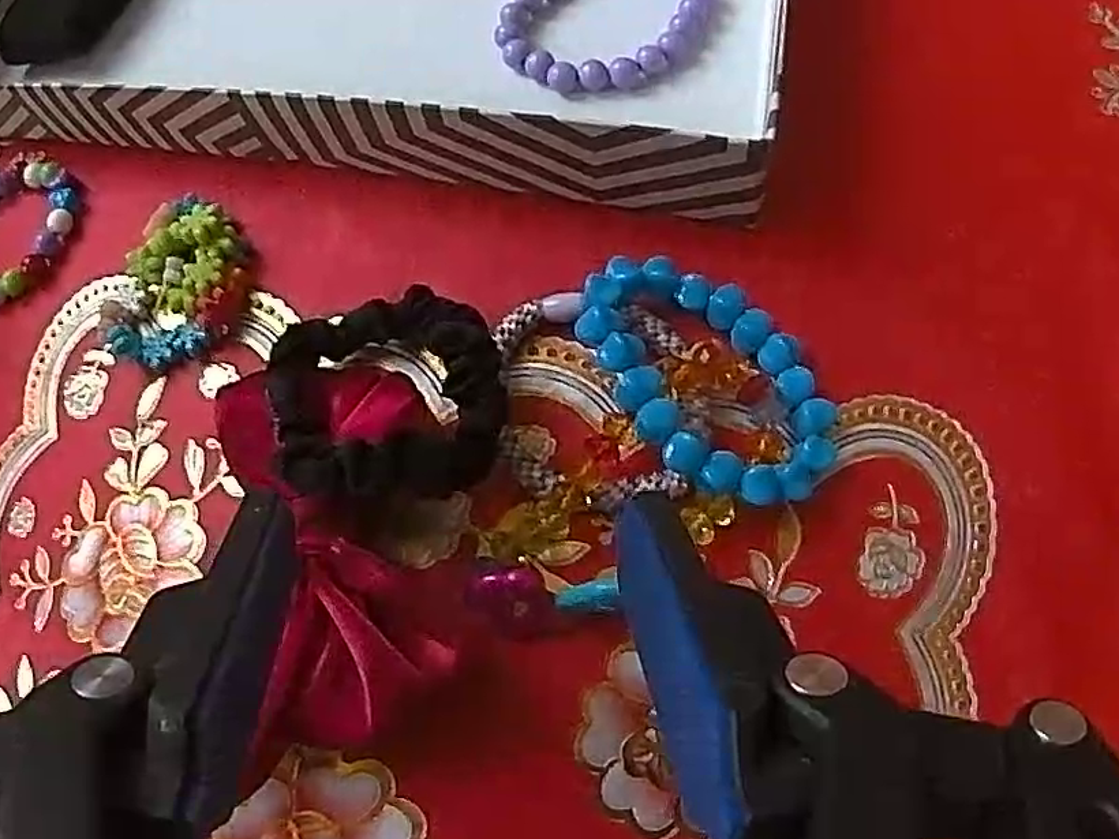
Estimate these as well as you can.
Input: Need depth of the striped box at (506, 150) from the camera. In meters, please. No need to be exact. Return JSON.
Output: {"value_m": 0.22}
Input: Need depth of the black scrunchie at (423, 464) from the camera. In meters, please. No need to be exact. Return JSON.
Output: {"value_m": 0.18}
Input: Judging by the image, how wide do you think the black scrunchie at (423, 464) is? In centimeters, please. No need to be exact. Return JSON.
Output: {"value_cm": 6}
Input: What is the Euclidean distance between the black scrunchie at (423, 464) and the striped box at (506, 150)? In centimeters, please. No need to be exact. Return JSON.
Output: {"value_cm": 9}
